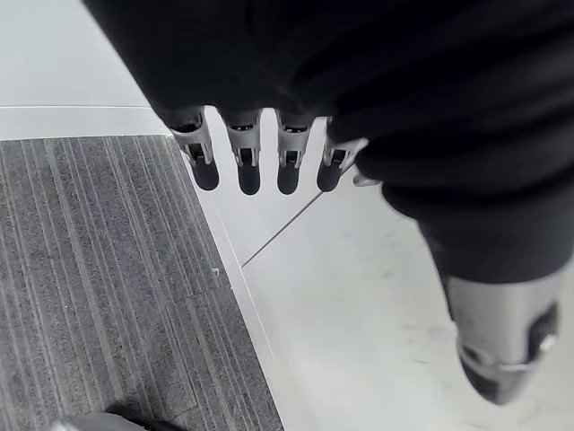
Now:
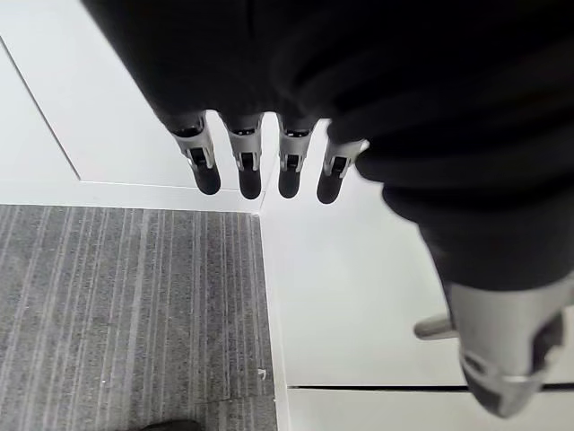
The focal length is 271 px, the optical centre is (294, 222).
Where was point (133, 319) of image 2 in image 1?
[74, 249]
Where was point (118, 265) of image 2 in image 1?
[35, 201]
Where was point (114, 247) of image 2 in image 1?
[24, 182]
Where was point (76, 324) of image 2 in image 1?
[12, 263]
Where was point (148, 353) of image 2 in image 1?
[103, 274]
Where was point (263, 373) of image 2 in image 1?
[216, 270]
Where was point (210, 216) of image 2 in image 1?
[122, 141]
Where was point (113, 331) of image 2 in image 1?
[57, 262]
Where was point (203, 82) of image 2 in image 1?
on the gripper
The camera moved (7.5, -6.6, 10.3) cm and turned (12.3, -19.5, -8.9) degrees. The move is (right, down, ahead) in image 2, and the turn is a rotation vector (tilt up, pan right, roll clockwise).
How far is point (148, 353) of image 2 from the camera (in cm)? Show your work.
Match in image 1: (103, 274)
Lens distortion: small
With the camera's turn undone = (103, 274) rotated by (-12.3, 19.5, 8.9) degrees = (203, 303)
Shift in x = 203 − 148 = 55 px
Pixels from centre = 203 − 294 = -91 px
Depth = (focal length × move right − pixels from centre × move ahead) / shift = (271 × 7.5 − (-91) × 10.3) / 55 = (2032.5 − (-937.3)) / 55 = 2969.8 / 55 = 54.0 cm
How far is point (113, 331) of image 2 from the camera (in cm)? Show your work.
Match in image 1: (57, 262)
Lens distortion: small
With the camera's turn undone = (57, 262) rotated by (-12.3, 19.5, 8.9) degrees = (174, 285)
Shift in x = 174 − 113 = 61 px
Pixels from centre = 174 − 294 = -120 px
Depth = (focal length × move right − pixels from centre × move ahead) / shift = (271 × 7.5 − (-120) × 10.3) / 61 = (2032.5 − (-1236)) / 61 = 3268.5 / 61 = 53.6 cm
